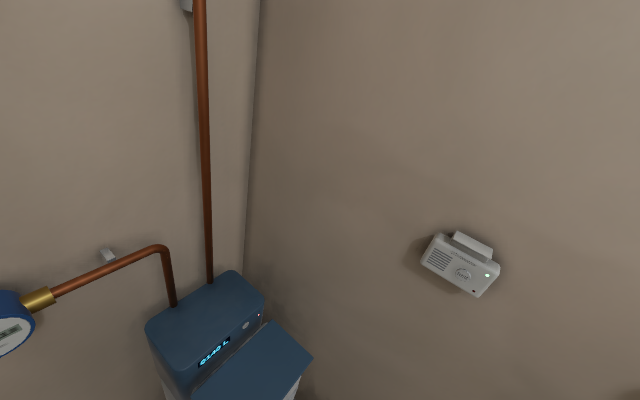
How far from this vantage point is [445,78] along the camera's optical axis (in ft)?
1.365

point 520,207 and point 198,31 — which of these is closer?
point 520,207

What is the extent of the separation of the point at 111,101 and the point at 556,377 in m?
0.955

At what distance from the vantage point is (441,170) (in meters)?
0.468

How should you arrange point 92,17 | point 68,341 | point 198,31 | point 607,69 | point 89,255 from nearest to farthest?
1. point 607,69
2. point 92,17
3. point 198,31
4. point 89,255
5. point 68,341

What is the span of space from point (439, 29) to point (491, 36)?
0.248ft

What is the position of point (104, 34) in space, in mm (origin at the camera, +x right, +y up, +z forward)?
(-341, 262, 400)

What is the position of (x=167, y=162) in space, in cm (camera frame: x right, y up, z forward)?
(-35.1, 8.6, 58.2)

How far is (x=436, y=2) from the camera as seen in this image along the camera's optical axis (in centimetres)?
39.0

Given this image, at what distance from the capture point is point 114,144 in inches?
18.97

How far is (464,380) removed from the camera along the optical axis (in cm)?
59.5

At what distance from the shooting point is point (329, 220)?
26.64 inches

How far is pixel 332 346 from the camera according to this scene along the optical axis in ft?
2.846

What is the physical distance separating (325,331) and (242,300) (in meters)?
0.300

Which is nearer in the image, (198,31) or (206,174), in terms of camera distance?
(198,31)

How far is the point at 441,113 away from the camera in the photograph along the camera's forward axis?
0.437 meters

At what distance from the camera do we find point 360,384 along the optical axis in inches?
33.31

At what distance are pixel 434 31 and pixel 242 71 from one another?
17.17 inches

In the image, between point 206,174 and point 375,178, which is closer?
point 375,178

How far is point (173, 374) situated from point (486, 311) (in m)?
0.752

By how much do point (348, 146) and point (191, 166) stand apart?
395 millimetres

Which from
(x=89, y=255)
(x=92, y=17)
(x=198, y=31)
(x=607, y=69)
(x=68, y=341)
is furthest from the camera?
(x=68, y=341)

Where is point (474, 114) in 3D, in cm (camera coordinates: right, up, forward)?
(25.0, 13.8, 40.9)
